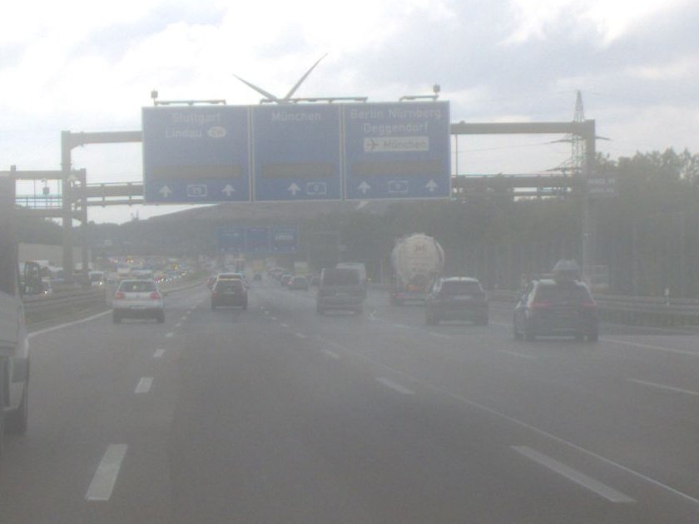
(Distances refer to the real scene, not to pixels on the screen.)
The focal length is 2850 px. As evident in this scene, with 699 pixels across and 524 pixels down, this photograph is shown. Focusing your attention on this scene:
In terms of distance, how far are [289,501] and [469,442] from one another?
22.2ft

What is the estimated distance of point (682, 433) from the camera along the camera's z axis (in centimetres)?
2670

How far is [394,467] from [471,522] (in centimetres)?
478

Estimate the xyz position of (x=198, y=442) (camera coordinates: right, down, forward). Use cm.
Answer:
(-131, 155, 2467)

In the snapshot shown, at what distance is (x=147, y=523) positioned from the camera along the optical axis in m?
17.0

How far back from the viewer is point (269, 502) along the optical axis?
18.5m

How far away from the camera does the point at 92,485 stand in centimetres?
1971

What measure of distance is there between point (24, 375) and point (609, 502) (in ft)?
19.1

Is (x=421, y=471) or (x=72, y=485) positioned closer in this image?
(x=72, y=485)

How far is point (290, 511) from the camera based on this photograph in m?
17.4

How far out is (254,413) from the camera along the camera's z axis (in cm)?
2963

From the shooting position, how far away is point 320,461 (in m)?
22.3

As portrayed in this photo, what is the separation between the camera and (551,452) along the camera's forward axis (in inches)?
939

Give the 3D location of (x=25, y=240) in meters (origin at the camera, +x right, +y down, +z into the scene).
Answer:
(-2.58, -0.17, 22.63)

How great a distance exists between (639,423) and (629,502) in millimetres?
9456

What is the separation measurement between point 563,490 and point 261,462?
339 centimetres

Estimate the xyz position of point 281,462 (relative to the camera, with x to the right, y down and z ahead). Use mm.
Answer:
(-532, 1553, 22292)

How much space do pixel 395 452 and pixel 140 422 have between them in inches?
172

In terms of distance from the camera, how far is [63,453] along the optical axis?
23.2 m
